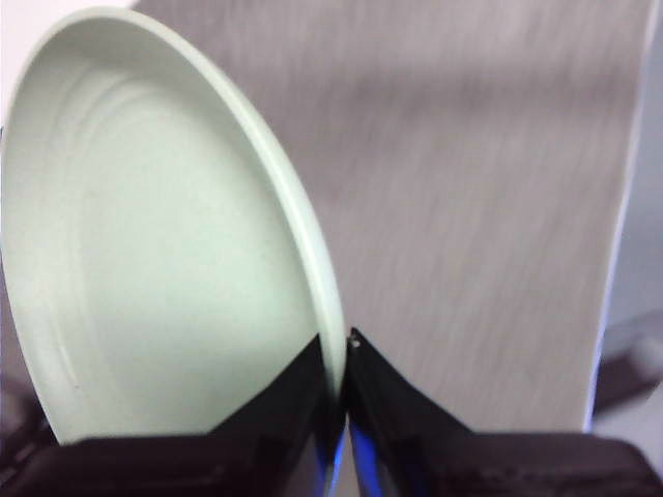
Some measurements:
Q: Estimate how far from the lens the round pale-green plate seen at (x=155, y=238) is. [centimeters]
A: 17.7 centimeters
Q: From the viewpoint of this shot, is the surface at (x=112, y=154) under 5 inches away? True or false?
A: False
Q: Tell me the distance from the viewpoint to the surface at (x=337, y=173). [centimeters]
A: 49.6 centimeters
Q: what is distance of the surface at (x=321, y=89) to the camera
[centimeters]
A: 58.4 centimeters
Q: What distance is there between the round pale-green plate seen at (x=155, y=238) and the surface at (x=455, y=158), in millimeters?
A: 359 millimeters
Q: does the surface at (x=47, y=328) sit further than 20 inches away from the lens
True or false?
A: False
